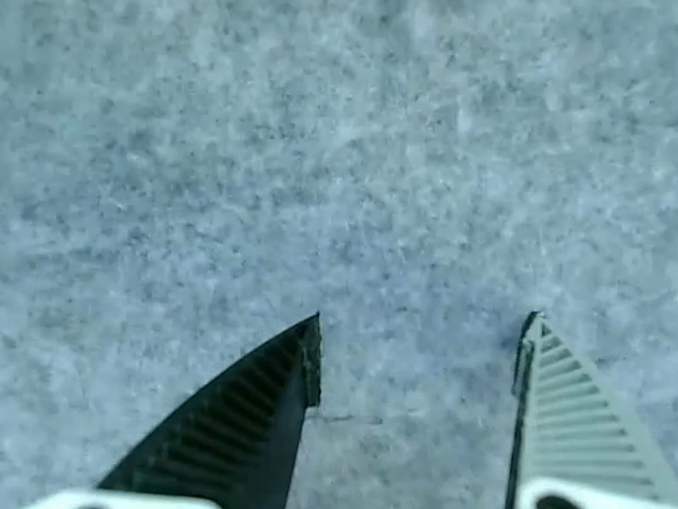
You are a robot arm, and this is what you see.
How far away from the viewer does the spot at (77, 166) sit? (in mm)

122

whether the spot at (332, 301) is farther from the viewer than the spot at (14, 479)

No

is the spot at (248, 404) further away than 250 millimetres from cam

No

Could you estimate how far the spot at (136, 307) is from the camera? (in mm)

130

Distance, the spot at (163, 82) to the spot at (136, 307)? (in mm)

50

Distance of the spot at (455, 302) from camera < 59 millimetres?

No

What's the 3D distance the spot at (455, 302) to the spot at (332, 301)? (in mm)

27

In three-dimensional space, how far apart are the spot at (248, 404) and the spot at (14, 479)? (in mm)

87

